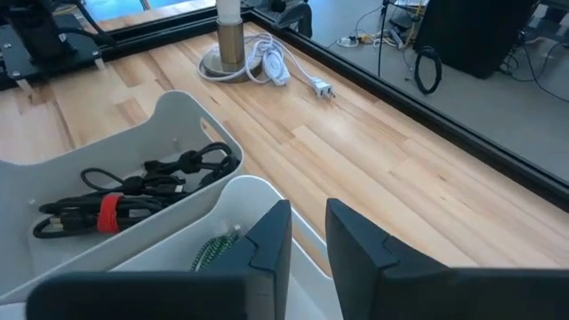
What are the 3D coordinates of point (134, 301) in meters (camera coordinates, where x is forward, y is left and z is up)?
(0.035, 0.018, -0.017)

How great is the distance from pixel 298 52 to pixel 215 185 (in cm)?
38.6

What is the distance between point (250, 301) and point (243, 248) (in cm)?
3.0

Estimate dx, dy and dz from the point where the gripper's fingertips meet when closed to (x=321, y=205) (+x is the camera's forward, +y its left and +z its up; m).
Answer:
(0.193, -0.030, -0.028)

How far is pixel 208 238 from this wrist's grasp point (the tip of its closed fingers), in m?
0.152

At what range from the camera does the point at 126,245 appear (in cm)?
19.2

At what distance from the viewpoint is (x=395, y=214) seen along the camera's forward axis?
29.7 centimetres

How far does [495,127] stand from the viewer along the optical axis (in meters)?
1.736

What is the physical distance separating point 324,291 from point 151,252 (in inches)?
5.02

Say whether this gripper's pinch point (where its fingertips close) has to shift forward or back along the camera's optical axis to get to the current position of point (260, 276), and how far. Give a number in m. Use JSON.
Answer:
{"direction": "back", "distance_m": 0.062}

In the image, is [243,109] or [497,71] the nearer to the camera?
[243,109]

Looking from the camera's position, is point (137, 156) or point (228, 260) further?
point (137, 156)

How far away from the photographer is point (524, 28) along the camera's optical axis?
6.019ft

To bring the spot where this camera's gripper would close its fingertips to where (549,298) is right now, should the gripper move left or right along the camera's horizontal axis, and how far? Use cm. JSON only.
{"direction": "right", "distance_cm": 2.3}

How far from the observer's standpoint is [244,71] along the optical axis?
448 millimetres

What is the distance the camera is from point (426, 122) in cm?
39.3

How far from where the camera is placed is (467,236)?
0.281 m

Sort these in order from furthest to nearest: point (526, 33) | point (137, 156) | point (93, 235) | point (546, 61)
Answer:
point (546, 61), point (526, 33), point (137, 156), point (93, 235)

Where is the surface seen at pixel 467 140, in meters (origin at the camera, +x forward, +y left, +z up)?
(0.358, -0.231, 0.026)

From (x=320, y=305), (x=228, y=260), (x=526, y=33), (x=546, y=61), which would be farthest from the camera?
(x=546, y=61)

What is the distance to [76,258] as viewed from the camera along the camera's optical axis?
0.174 meters

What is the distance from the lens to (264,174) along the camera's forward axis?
0.329 meters

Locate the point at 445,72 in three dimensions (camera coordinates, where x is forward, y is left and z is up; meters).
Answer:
(2.154, -1.229, 0.670)

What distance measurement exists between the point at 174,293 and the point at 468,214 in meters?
0.337

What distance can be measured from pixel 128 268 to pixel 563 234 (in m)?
0.396

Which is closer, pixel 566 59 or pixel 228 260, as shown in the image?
pixel 228 260

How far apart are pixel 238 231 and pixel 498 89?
2427 mm
